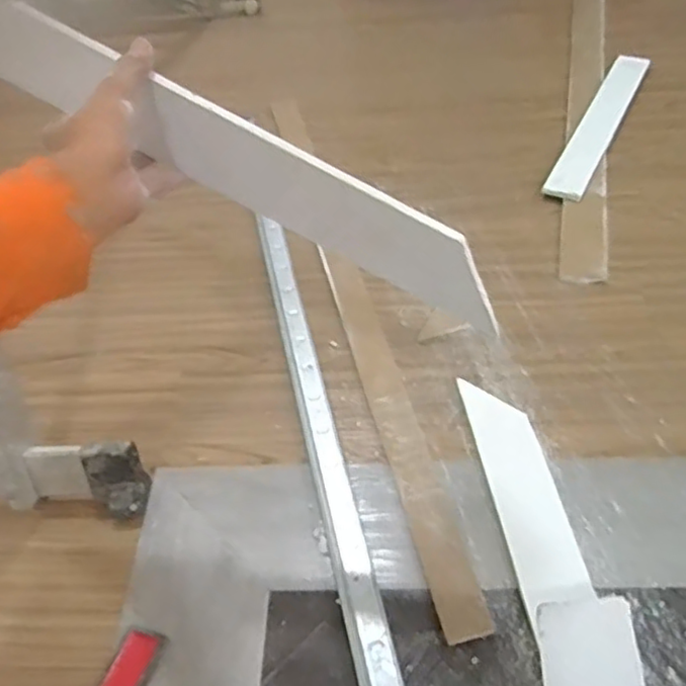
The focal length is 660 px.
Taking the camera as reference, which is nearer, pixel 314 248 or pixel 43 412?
pixel 43 412

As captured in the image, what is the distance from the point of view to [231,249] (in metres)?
1.114

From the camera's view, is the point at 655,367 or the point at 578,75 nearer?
the point at 655,367

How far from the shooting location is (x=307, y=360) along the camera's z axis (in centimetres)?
89.4

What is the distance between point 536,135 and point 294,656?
1.016 metres

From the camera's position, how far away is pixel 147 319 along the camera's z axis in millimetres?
1044

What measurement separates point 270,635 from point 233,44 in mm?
1429

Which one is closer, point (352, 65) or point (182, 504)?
point (182, 504)

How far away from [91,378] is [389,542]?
0.489m

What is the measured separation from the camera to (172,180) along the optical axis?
0.544 m

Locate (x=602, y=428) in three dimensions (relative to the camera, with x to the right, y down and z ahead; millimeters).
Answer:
(315, 104, 806)

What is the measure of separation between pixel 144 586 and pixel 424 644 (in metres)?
0.307

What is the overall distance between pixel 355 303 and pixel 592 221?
412mm

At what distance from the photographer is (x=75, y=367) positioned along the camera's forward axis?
0.948 m

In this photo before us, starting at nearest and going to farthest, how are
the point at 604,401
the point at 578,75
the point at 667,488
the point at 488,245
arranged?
1. the point at 667,488
2. the point at 604,401
3. the point at 488,245
4. the point at 578,75

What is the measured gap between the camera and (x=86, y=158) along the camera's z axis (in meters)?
0.411

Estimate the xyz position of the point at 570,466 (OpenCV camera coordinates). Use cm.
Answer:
(26.5, 14.5, 77.5)

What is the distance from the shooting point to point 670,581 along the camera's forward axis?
675 millimetres

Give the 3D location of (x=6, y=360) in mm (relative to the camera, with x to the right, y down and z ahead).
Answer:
(-478, 25, 943)

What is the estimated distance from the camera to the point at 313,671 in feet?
2.130

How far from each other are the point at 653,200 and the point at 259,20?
3.898 feet

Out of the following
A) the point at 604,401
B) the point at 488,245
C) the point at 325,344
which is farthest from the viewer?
the point at 488,245

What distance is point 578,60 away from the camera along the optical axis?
146.4 centimetres
